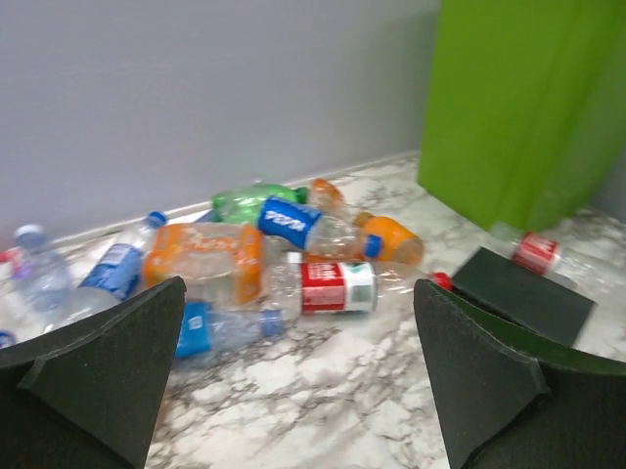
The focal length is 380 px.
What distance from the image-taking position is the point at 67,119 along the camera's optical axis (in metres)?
0.524

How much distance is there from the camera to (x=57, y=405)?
0.251 feet

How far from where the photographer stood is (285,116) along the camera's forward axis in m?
0.671

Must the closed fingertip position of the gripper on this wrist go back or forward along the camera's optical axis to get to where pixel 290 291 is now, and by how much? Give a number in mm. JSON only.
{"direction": "forward", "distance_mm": 301}

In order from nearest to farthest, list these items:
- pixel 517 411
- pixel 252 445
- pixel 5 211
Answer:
pixel 517 411
pixel 252 445
pixel 5 211

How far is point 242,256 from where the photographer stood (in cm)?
47.6

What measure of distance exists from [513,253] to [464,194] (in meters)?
0.150

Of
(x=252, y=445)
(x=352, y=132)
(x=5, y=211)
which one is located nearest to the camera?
(x=252, y=445)

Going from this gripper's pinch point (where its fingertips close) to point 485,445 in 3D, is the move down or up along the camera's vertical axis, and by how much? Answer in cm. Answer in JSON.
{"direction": "down", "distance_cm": 2.9}

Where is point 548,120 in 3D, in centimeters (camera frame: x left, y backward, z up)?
(-29.3, -48.0, 15.0)

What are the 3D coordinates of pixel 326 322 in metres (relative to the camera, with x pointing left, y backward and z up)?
(-0.013, -0.484, -0.105)

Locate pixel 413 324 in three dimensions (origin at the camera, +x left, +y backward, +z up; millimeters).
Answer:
(-123, -484, -108)

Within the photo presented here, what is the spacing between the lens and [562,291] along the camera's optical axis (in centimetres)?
49.9

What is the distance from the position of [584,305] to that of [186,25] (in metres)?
0.646

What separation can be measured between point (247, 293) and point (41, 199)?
359 millimetres

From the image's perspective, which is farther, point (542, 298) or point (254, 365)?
point (542, 298)

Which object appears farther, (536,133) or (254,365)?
(536,133)

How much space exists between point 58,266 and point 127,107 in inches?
9.67

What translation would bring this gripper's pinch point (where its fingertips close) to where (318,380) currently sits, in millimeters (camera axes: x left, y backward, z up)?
(-9, -273, -137)

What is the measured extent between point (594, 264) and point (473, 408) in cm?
52.4

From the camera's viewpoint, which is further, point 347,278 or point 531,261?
point 531,261

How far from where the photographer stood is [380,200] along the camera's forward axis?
2.293ft

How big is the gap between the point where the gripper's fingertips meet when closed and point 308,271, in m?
0.316

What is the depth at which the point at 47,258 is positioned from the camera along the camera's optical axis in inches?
21.47

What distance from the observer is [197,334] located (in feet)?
1.349

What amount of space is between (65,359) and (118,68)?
1.817 feet

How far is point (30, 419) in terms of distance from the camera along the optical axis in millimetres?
70
